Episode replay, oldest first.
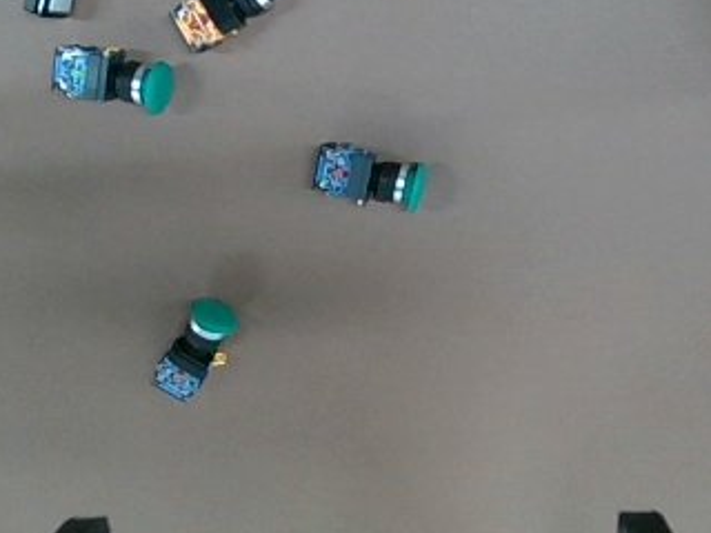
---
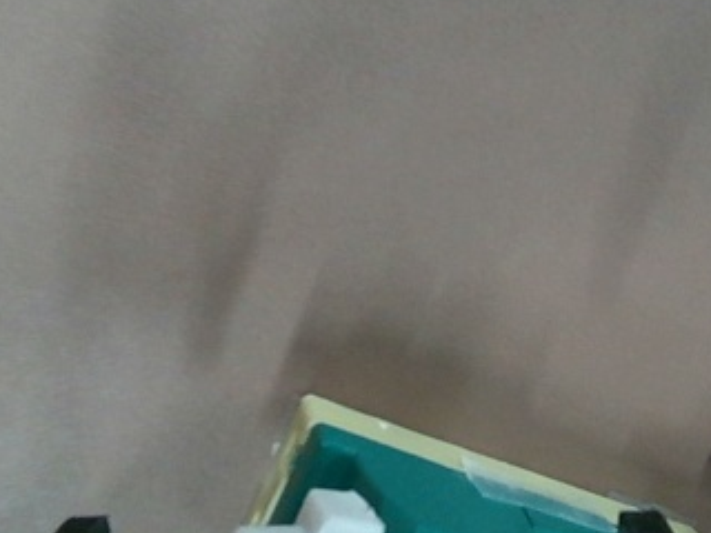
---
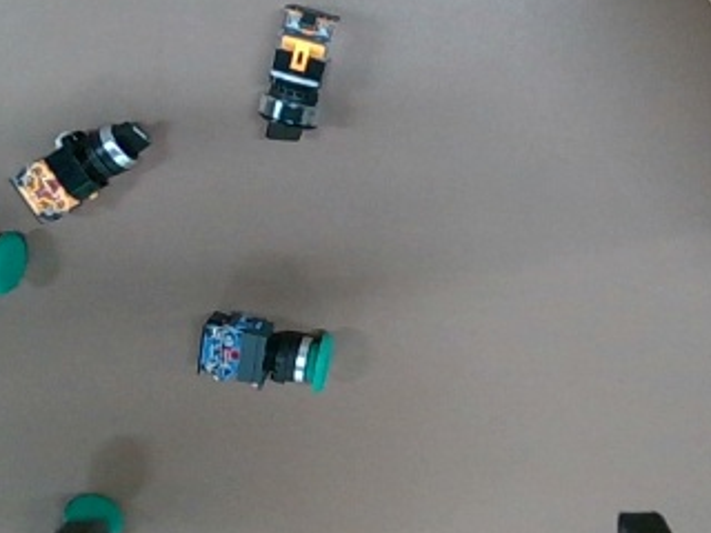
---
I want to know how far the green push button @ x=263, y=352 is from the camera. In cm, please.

About 53.3 cm

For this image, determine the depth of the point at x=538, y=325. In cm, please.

About 54.5 cm

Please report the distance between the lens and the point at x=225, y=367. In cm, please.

About 53.6 cm

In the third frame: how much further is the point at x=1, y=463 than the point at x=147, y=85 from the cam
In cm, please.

About 8.1 cm

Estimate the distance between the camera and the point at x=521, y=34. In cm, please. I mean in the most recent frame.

About 49.3 cm

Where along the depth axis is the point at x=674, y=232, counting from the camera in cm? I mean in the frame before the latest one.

About 21.3 cm

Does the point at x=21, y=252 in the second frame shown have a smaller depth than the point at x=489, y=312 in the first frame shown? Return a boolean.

True

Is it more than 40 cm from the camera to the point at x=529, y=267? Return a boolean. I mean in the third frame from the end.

True

